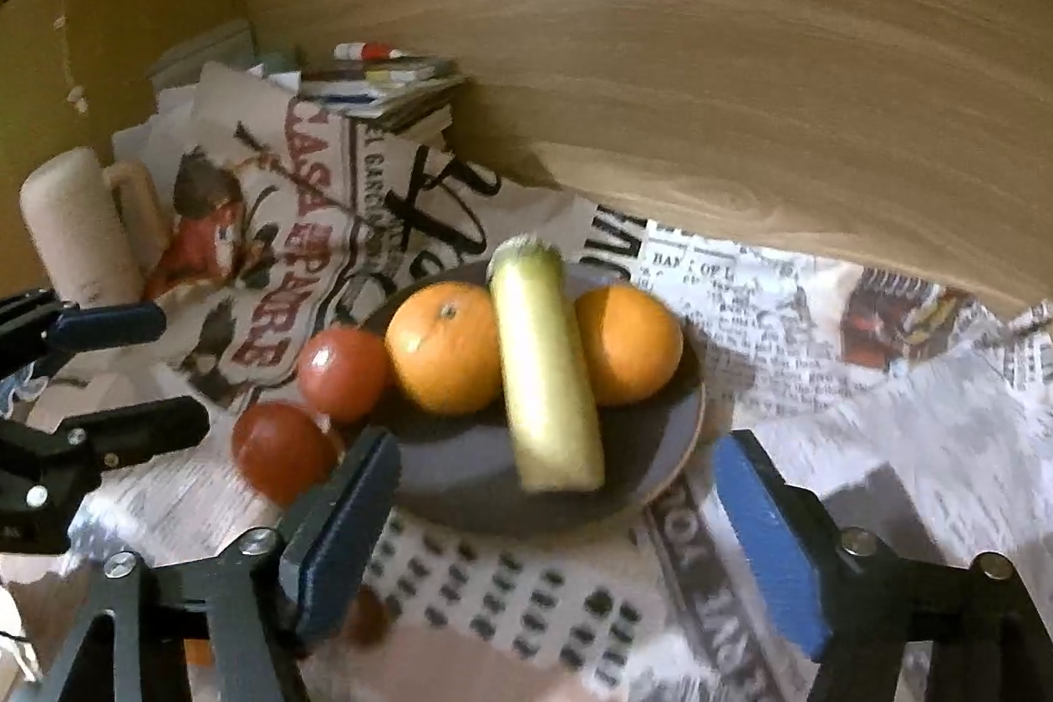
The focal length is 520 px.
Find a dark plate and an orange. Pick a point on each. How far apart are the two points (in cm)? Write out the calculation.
Dark plate: at (460, 480), depth ≈ 22.4 cm
Orange: at (628, 330), depth ≈ 24.0 cm
Gap in the image plane ≈ 10.3 cm
Depth gap = 24.0 − 22.4 = 1.6 cm
Distance = √(gap in the image plane² + depth gap²) = √(10.3² + 1.6²) = 10.4 cm
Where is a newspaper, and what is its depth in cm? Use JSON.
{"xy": [887, 394], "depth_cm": 27.7}
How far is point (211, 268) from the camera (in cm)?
35.3
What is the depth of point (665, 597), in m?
0.188
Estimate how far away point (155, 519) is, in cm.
18.6
